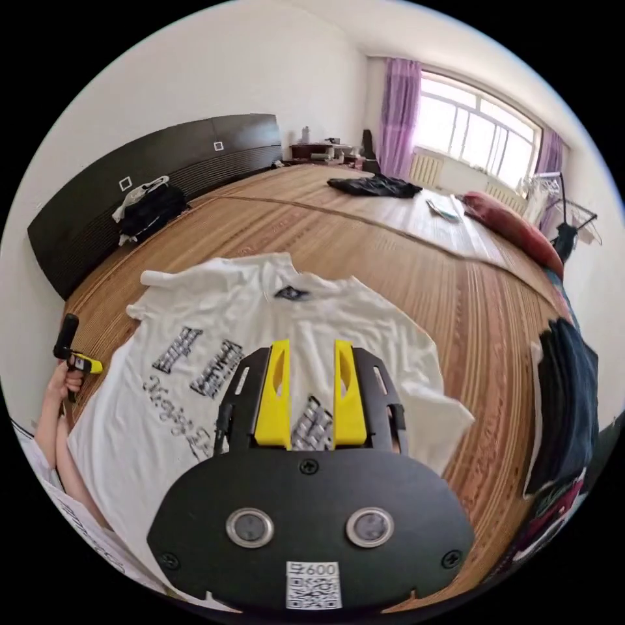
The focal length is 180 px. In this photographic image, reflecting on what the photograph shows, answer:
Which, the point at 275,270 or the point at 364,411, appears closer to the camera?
the point at 364,411

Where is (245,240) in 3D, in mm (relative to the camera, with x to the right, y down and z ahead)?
(-190, -221, 461)

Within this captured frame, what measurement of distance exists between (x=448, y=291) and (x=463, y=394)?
0.229 meters

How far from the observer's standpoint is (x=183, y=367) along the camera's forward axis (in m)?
0.247

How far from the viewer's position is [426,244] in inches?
17.93

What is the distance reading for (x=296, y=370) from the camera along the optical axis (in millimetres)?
266

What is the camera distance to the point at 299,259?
0.405 meters

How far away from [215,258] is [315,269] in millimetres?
254

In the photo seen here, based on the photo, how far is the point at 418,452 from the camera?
0.606ft

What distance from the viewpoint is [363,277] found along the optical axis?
1.200 feet

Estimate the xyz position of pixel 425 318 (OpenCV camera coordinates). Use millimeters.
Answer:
(205, -5, 302)

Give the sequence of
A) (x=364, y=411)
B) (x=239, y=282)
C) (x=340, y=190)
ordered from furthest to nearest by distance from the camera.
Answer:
(x=340, y=190) > (x=239, y=282) > (x=364, y=411)

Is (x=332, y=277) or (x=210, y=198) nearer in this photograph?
(x=332, y=277)

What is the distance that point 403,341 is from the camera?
283 millimetres

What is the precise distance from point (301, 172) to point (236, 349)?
4.458 ft

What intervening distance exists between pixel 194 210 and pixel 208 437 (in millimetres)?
936

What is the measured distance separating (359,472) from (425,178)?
4.016 metres

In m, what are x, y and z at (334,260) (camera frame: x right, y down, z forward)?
(0.047, -0.137, 0.402)

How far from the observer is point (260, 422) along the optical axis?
0.208 feet

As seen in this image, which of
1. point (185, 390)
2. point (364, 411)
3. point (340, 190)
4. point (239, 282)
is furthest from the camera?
point (340, 190)

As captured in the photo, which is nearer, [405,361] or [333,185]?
[405,361]

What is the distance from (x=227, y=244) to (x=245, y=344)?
13.26 inches

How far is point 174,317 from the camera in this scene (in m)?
0.293
